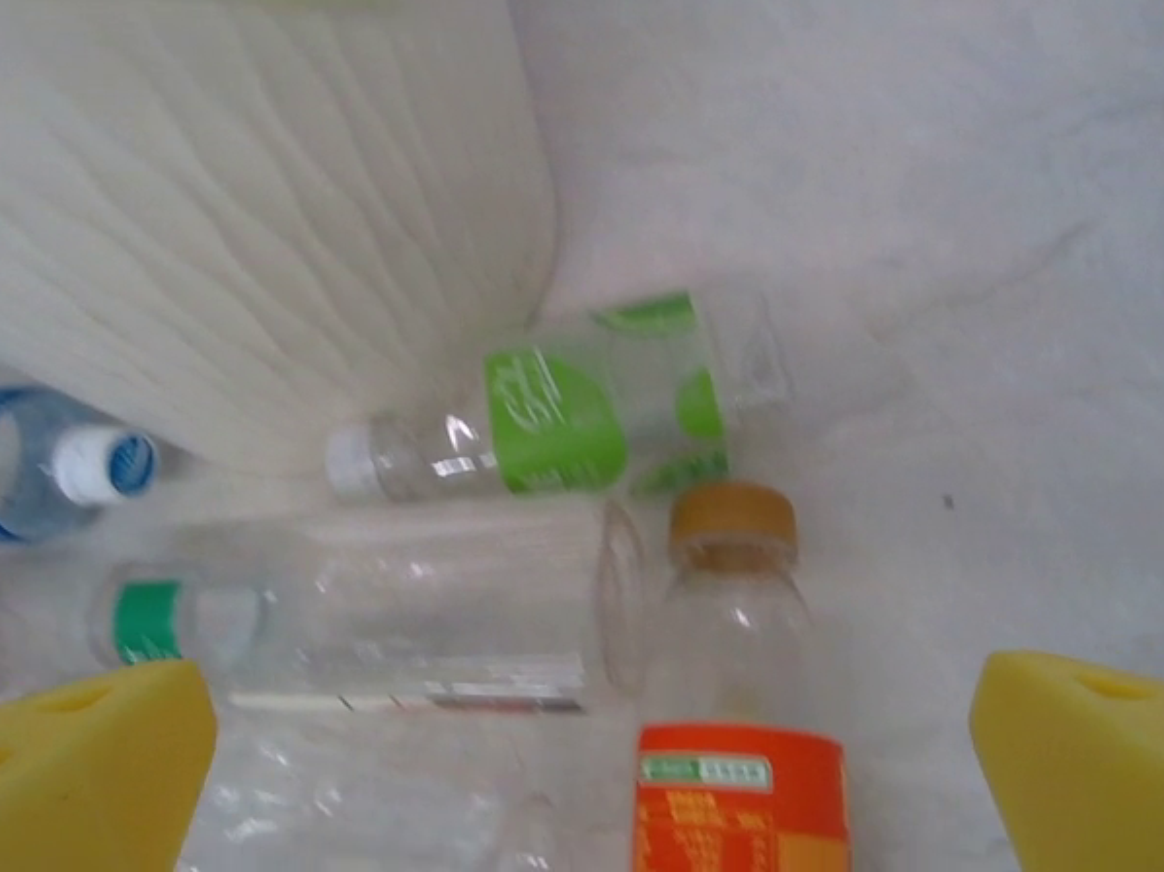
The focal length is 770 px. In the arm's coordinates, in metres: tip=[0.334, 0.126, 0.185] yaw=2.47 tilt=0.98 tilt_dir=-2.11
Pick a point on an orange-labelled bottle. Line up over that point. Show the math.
Orange-labelled bottle: at (738, 775)
Spot straight below the gripper: (678, 763)
Offset right in the picture ≈ 0.015 m
Offset up in the picture ≈ -0.003 m
Picture right, in the arm's axes = (cos(yaw), sin(yaw)) = (cos(2.47), sin(2.47)) = (-0.783, 0.622)
Picture up, in the arm's axes = (-sin(yaw), cos(yaw)) = (-0.622, -0.783)
Move = offset right · picture right + offset up · picture up = 0.015 · (-0.783, 0.622) + (-0.003) · (-0.622, -0.783) = (-0.010, 0.012) m
New position = tip + move = (0.334, 0.126) + (-0.010, 0.012) = (0.324, 0.138) m
Distance to move = √((-0.010)² + 0.012²) = 0.016 m
Lined up to begin with (within 0.02 m)? 0.016 < 0.02, so yes
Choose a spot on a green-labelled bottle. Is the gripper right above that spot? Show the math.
Green-labelled bottle: at (567, 415)
Spot straight below the gripper: (678, 763)
Offset right in the picture ≈ -0.027 m
Offset up in the picture ≈ 0.100 m
Picture right, in the arm's axes = (cos(yaw), sin(yaw)) = (cos(2.47), sin(2.47)) = (-0.783, 0.622)
Picture up, in the arm's axes = (-sin(yaw), cos(yaw)) = (-0.622, -0.783)
Move = offset right · picture right + offset up · picture up = -0.027 · (-0.783, 0.622) + 0.100 · (-0.622, -0.783) = (-0.041, -0.095) m
New position = tip + move = (0.334, 0.126) + (-0.041, -0.095) = (0.293, 0.031) m
Distance to move = √((-0.041)² + (-0.095)²) = 0.103 m
Lined up (within 0.02 m)? 0.103 ≥ 0.02, so no
